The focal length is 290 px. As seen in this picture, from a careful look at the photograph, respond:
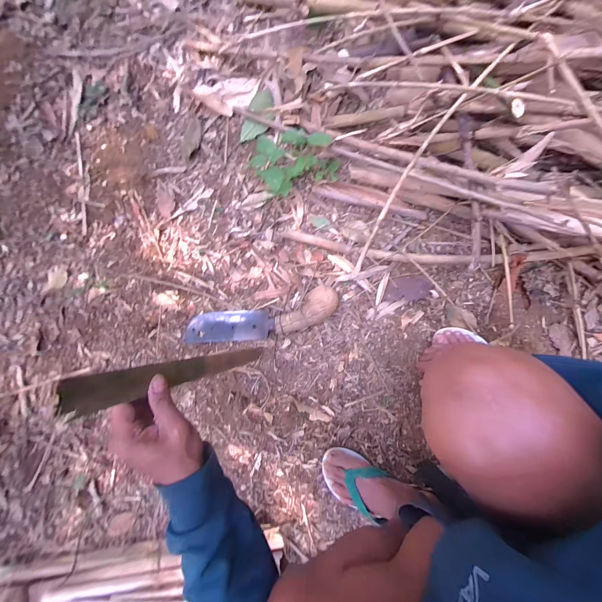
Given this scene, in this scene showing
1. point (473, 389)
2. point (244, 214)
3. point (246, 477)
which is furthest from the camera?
point (244, 214)

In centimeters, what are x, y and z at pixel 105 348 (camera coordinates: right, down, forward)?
(-50.2, 12.1, 73.2)

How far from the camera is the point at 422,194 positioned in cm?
64.7

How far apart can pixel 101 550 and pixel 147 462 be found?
0.641 metres

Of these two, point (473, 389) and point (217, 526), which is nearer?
point (473, 389)

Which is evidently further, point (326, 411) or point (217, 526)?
point (326, 411)

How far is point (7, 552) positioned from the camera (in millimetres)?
690

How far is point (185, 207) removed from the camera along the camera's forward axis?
29.59 inches

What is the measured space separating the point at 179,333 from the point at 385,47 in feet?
2.802

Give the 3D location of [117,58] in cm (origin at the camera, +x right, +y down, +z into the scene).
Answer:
(-52.0, -68.5, 80.8)

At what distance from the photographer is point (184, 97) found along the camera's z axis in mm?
788

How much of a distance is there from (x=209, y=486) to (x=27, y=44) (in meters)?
1.283

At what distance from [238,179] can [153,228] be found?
0.261 meters

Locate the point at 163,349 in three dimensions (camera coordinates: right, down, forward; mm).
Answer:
(-346, 123, 716)

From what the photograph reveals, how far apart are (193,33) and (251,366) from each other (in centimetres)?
92.9

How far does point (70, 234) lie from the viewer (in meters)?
0.762

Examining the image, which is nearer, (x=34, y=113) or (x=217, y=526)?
(x=217, y=526)

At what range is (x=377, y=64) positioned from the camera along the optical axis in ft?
2.008

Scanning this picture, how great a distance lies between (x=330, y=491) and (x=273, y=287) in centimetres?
46.6

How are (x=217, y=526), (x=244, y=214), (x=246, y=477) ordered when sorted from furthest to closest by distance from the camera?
(x=244, y=214), (x=246, y=477), (x=217, y=526)

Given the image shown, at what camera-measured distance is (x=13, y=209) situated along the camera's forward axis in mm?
784

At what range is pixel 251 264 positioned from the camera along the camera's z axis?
0.713 m

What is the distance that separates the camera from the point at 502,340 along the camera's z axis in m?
0.589
